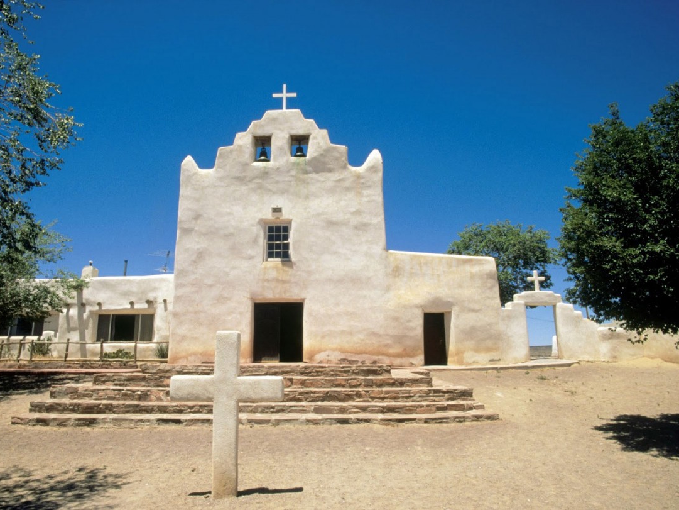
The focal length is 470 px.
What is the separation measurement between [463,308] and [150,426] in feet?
32.3

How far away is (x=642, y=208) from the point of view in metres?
7.19

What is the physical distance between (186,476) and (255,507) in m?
1.62

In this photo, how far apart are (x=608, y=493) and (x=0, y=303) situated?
49.7ft

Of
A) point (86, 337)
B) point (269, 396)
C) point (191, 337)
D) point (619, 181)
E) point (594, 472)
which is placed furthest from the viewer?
point (86, 337)

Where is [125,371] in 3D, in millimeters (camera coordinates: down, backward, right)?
(3184, -12676, -5825)

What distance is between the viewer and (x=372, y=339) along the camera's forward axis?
1417 centimetres

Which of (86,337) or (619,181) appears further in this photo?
(86,337)

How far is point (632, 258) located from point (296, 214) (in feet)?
32.1

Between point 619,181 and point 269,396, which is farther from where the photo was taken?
point 619,181

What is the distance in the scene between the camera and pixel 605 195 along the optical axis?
24.9 ft

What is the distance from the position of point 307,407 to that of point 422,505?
4.46m

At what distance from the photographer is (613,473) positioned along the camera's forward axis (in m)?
6.41

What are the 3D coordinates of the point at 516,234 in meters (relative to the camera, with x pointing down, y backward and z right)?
(-1.48, -34.81, 12.96)

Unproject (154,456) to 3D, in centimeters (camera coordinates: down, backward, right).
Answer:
(306, -706, -281)

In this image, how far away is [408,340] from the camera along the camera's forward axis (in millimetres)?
14305

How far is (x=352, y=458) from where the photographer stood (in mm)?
6986

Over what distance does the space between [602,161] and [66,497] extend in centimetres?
930

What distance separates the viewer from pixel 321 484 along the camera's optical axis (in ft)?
19.1

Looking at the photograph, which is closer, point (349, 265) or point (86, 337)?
point (349, 265)

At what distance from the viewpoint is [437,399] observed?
9858 mm

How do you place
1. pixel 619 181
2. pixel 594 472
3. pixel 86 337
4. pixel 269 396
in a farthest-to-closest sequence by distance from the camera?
1. pixel 86 337
2. pixel 619 181
3. pixel 594 472
4. pixel 269 396

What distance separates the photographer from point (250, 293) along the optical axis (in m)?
14.3
